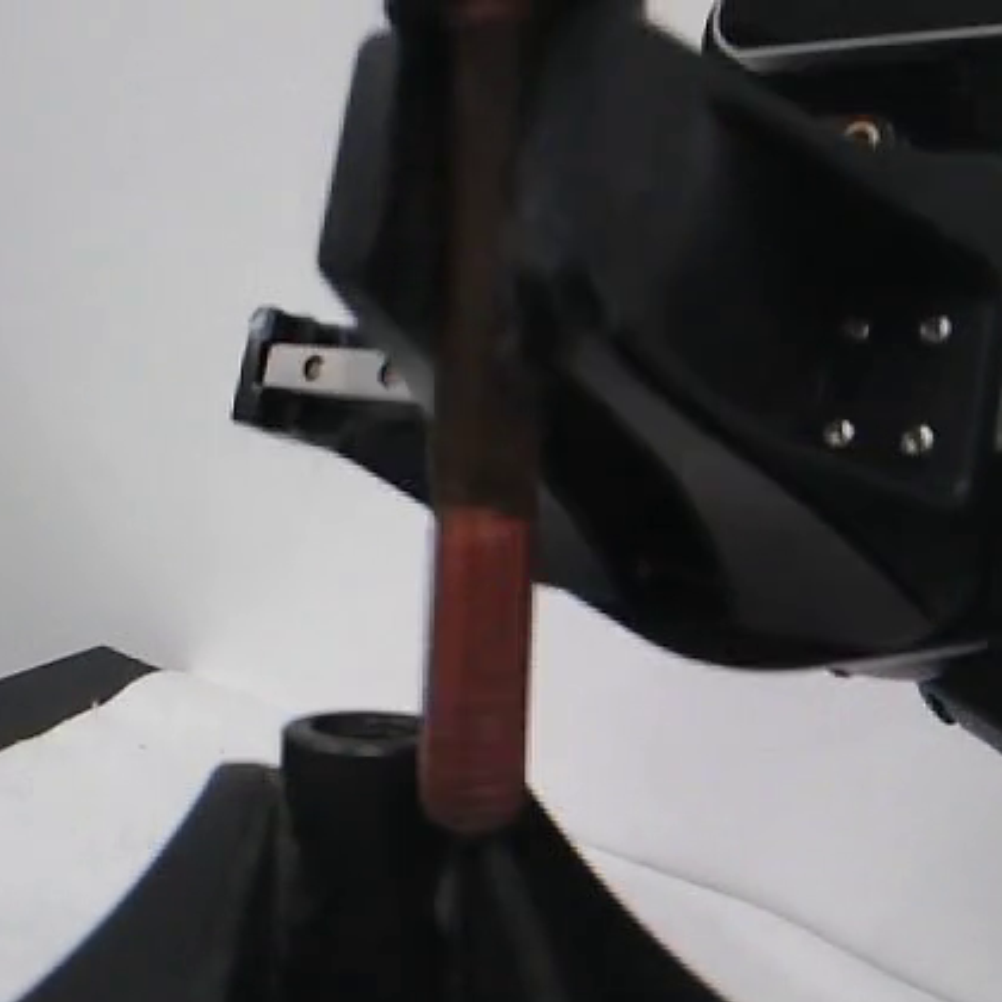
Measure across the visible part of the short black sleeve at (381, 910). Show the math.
Real size ≈ 1.3 cm
Endpoints: (286, 909), (436, 912)
Size in the image = √((436 - 286)² + (912 - 909)²) = 150 px
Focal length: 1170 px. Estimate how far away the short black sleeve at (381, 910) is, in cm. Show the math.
Depth = focal length · real size / size in the image = 1170 · 1.3 / 150 = 10.1 cm
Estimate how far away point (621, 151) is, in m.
0.095
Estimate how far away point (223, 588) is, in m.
0.835
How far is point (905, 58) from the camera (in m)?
0.182
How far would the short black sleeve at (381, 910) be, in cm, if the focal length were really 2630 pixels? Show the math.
Depth = focal length · real size / size in the image = 2630 · 1.3 / 150 = 22.8 cm
